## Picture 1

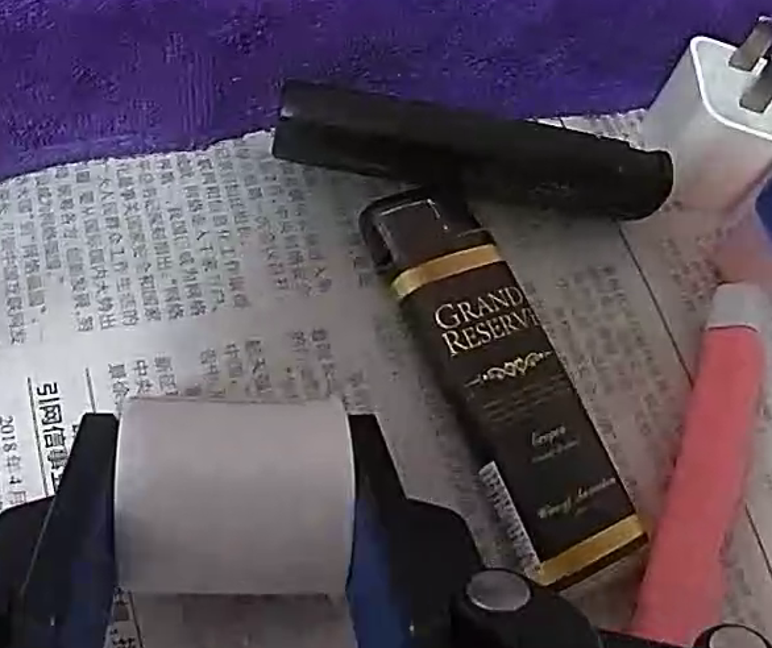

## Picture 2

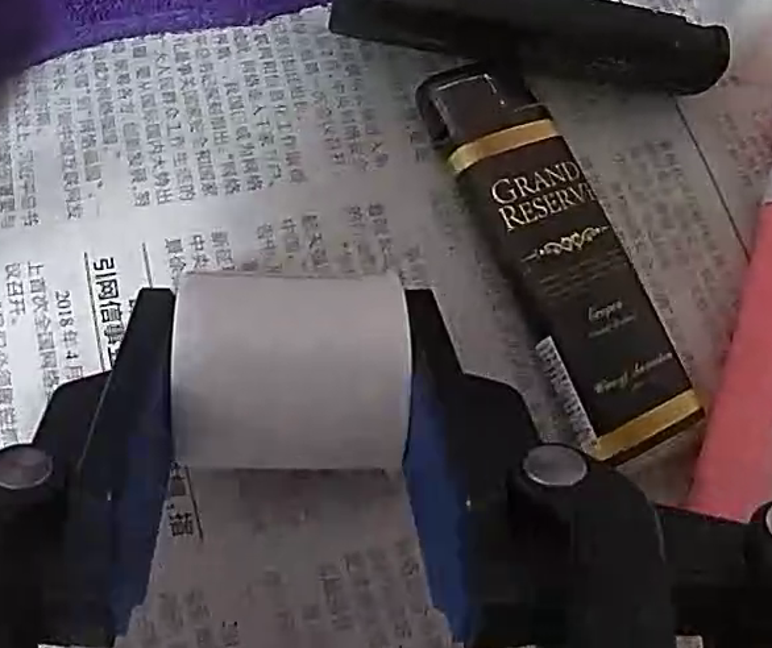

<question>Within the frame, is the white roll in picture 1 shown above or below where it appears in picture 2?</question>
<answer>Below</answer>
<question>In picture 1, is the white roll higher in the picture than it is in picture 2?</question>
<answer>No</answer>
